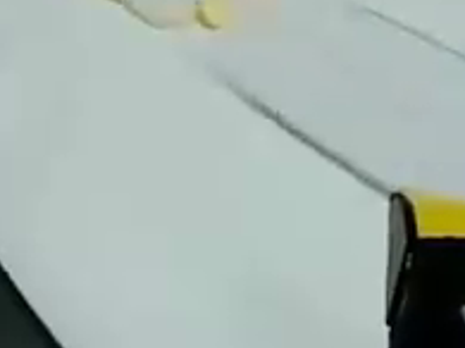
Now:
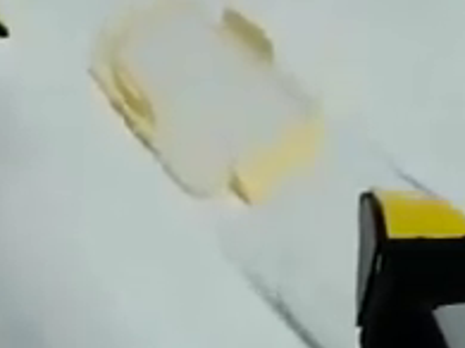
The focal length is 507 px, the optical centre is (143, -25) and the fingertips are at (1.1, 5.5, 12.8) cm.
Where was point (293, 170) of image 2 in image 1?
[256, 6]
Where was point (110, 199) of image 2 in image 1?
[83, 38]
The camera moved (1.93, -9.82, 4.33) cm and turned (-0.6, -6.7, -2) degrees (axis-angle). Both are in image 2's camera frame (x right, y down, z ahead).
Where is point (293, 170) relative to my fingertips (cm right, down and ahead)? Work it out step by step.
Same point in image 1: (256, 6)
Lens distortion: too large to triangulate
Depth ≈ 27.7 cm
Right of the camera ≈ 9.0 cm
Down from the camera ≈ 11.7 cm
Offset = (right, down, depth) - fingertips = (9.0, 11.7, 27.7) - (1.1, 5.5, 12.8) = (7.9, 6.2, 14.9) cm
Between the fingers? no
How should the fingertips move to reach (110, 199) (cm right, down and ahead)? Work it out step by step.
Same point in image 1: (83, 38)
Lens distortion: too large to triangulate
Depth ≈ 28.6 cm
Right of the camera ≈ -2.0 cm
Down from the camera ≈ 13.6 cm
Offset = (right, down, depth) - fingertips = (-2.0, 13.6, 28.6) - (1.1, 5.5, 12.8) = (-3.1, 8.1, 15.8) cm
Between the fingers? no
